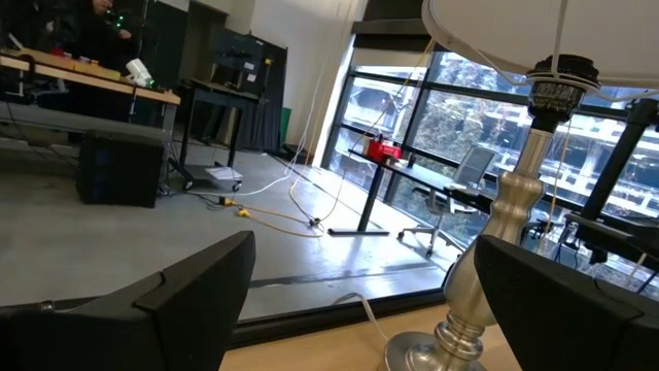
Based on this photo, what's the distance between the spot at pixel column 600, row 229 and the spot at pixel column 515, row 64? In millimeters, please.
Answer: 936 millimeters
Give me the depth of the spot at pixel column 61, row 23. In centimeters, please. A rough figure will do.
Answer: 252 centimeters
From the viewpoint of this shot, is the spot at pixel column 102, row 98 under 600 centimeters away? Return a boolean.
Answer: true
